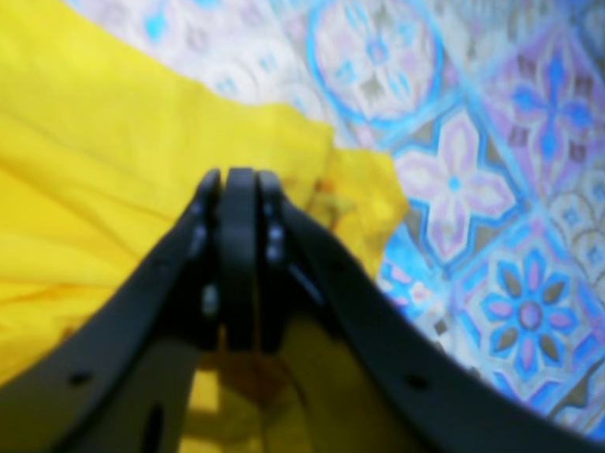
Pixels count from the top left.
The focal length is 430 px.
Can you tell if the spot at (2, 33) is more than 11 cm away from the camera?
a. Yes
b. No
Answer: a
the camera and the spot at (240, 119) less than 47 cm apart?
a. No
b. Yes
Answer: b
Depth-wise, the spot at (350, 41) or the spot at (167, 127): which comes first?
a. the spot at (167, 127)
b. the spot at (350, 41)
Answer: a
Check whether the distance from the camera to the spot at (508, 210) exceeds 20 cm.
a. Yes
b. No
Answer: a
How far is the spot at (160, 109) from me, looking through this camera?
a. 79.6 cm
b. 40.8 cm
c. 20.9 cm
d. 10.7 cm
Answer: c
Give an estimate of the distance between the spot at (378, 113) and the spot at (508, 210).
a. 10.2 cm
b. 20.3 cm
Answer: a
